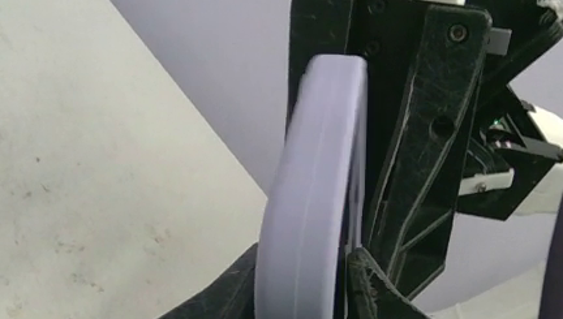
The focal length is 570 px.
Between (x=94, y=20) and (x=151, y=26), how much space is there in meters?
0.12

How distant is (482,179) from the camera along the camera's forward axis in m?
0.30

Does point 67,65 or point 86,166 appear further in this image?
point 67,65

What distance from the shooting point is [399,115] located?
19.4cm

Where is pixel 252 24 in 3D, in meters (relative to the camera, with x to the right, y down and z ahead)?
(-0.038, -0.185, 0.793)

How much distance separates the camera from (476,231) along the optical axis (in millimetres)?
809

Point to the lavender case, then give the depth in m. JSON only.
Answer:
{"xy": [303, 225], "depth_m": 0.098}

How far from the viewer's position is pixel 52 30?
62.8 centimetres

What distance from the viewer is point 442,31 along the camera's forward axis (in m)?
0.19

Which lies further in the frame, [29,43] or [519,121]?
[29,43]

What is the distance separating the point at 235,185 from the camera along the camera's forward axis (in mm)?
753

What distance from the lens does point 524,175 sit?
12.43 inches

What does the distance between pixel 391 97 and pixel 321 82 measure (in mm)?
89

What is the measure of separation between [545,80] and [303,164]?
0.72m

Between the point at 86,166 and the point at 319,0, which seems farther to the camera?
the point at 86,166

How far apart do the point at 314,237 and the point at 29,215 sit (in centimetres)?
41.3

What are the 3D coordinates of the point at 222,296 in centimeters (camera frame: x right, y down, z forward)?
(-1.1, 2.5, 10.3)

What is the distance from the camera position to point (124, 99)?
661 mm
